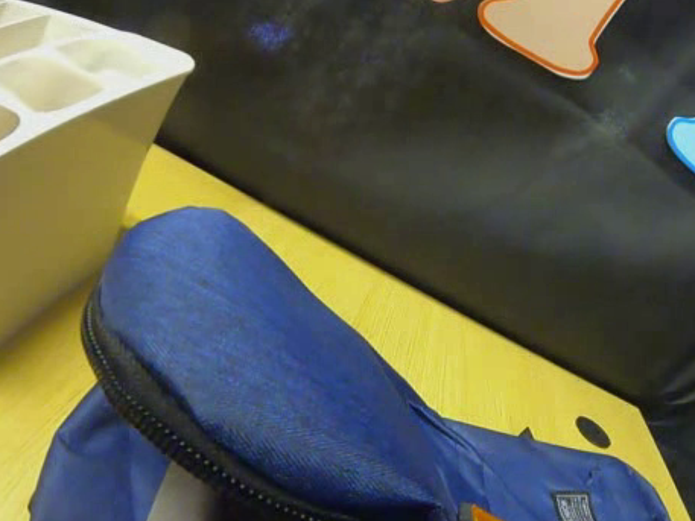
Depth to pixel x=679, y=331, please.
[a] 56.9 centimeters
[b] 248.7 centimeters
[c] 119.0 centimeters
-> [a] 56.9 centimeters
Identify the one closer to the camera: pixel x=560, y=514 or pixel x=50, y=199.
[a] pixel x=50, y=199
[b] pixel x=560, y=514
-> [a] pixel x=50, y=199
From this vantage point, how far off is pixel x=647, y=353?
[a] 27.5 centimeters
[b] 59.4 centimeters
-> [b] 59.4 centimeters
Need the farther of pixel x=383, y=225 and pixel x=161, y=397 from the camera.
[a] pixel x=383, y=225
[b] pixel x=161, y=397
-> [a] pixel x=383, y=225
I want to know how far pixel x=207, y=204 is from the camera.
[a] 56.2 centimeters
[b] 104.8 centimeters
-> [a] 56.2 centimeters
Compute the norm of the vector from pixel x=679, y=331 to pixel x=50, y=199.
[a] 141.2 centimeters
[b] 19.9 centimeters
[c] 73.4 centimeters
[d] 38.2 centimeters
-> [c] 73.4 centimeters
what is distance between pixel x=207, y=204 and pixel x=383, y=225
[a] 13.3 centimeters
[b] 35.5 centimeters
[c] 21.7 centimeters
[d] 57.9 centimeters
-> [c] 21.7 centimeters
